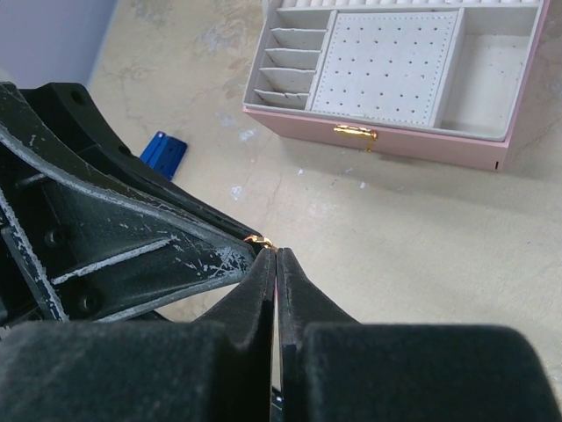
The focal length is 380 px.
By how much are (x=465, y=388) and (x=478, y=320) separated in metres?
0.341

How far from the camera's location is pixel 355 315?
372 millimetres

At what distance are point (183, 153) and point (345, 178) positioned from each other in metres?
0.224

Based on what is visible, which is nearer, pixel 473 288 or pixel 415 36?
pixel 415 36

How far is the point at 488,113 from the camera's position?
303 millimetres

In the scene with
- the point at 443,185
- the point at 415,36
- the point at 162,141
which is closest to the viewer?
the point at 415,36

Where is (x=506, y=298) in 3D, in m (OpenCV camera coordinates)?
(0.189, 0.073, 0.317)

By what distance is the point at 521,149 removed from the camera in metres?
0.327

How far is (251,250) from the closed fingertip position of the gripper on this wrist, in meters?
0.010

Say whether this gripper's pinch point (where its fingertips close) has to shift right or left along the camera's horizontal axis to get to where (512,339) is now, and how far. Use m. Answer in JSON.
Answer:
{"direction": "right", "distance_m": 0.022}

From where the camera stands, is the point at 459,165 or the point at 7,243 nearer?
the point at 7,243

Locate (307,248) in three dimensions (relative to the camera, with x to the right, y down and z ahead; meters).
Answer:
(0.028, 0.039, 0.403)

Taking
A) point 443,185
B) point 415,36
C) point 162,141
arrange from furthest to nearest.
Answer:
point 162,141
point 443,185
point 415,36

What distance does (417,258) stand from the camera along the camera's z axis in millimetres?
353

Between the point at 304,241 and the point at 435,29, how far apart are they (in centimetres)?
22.6

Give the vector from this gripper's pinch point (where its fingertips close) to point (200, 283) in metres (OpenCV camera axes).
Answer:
(-0.030, 0.011, 0.002)

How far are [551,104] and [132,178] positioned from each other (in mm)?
342

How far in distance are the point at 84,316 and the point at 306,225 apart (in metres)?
0.277

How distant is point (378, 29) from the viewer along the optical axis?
322 millimetres

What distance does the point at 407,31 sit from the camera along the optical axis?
310 millimetres

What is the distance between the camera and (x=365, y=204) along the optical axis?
38.2 cm

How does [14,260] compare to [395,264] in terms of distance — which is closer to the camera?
[14,260]

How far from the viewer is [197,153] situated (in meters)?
0.489

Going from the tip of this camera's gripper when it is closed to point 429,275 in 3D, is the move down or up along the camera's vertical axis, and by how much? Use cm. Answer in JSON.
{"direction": "down", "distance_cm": 4.1}

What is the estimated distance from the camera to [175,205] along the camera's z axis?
15.9 cm

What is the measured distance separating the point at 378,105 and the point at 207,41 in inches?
11.71

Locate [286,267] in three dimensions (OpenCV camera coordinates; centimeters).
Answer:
(0.2, 1.8, 11.9)
